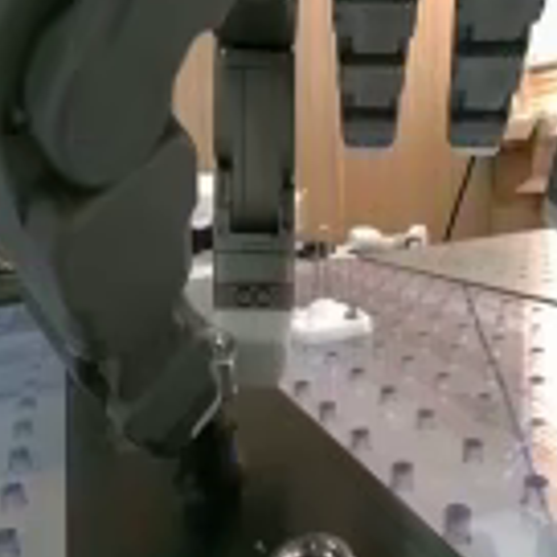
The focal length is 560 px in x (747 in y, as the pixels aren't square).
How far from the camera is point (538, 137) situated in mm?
2940

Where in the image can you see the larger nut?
[223,358]

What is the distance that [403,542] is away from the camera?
0.350 ft

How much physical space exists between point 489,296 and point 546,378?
0.134 metres

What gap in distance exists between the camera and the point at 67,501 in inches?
5.39

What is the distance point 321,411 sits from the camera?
192 millimetres

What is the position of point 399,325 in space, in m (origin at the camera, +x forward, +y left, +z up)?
(0.285, -0.063, -0.018)

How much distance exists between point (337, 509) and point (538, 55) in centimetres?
357.7

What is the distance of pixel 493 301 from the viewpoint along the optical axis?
315mm

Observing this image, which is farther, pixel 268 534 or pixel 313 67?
pixel 313 67

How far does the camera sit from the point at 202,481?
133 mm

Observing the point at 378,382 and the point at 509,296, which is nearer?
the point at 378,382

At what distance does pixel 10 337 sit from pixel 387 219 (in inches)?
110.93

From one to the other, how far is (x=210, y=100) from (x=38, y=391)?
2430 mm

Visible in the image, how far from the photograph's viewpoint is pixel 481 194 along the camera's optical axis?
3265 millimetres

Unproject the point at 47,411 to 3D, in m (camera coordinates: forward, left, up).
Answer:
(0.221, 0.087, -0.039)

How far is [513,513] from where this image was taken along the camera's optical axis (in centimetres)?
12.3

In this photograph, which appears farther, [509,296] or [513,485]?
[509,296]
